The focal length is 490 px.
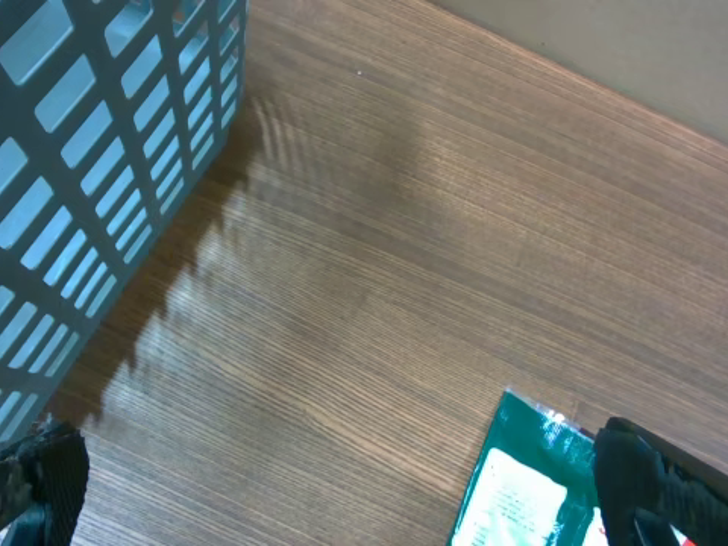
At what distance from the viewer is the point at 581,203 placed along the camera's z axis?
1.332ft

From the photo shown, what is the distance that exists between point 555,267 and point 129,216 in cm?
29.9

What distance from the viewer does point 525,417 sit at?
0.33m

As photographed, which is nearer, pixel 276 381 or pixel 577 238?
pixel 276 381

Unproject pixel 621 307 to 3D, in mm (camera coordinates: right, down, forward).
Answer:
(194, 26, 378)

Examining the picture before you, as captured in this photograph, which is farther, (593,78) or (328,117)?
(593,78)

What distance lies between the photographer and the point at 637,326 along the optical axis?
1.226ft

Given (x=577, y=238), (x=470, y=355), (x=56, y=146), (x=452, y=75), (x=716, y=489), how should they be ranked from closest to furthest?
1. (x=716, y=489)
2. (x=56, y=146)
3. (x=470, y=355)
4. (x=577, y=238)
5. (x=452, y=75)

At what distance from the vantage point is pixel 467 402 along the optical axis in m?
0.33

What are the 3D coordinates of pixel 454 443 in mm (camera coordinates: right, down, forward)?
(58, 111, 323)

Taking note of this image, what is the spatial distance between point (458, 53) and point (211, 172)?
24.6cm

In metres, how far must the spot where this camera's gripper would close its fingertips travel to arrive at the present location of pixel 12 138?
0.14

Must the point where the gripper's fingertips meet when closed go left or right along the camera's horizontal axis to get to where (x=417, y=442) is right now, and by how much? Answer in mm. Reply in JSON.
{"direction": "right", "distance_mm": 39}

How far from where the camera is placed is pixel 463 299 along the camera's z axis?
36.0cm

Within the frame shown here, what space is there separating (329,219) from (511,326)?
0.15 m

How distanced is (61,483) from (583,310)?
361 millimetres

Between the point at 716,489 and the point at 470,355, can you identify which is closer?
the point at 716,489

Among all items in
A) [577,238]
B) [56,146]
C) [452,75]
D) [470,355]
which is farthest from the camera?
[452,75]

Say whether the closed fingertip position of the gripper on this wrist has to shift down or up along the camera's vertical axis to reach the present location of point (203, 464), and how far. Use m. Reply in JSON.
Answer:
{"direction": "down", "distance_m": 0.083}

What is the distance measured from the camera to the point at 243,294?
0.34m

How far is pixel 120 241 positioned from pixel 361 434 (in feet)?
0.61

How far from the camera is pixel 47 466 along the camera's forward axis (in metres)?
0.08

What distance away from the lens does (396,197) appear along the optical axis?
381 mm

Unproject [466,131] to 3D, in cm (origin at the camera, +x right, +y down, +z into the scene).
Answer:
(8.5, -11.8, 41.4)

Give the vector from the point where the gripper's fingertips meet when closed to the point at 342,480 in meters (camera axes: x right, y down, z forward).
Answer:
(-0.009, 0.094, 0.209)

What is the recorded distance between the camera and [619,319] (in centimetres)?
37.4

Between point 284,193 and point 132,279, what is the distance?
0.404 ft
